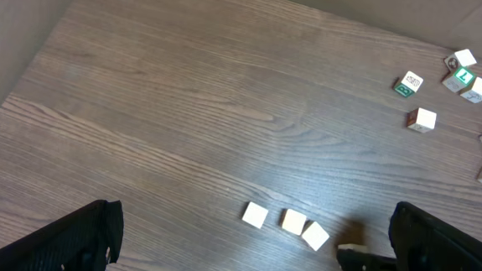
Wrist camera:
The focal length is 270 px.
1. Does the plain pale cube at pixel column 294, row 219 have a width below 1 cm? Answer yes or no.
No.
2. With the plain pale cube at pixel column 294, row 219 as the reference, is the acorn-marked cube at pixel column 408, row 83 down or up on screen?
up
3. Compared with the acorn-marked cube at pixel column 408, row 83, is the plain pale cube at pixel column 294, row 219 further right or left in the photo?
left
